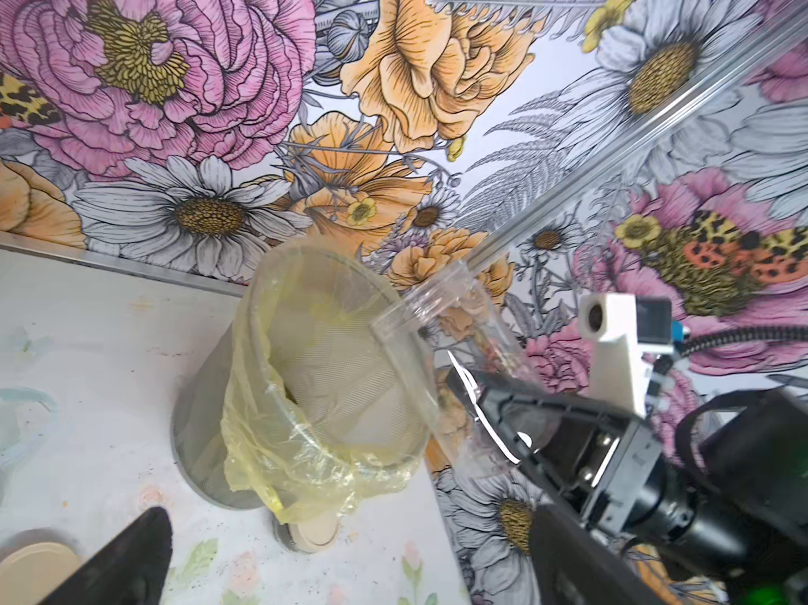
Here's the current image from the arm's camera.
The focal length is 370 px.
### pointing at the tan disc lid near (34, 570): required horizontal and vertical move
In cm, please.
31.2 centimetres left, 27.8 centimetres down

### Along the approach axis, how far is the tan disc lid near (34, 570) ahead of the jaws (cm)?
about 15.6 centimetres

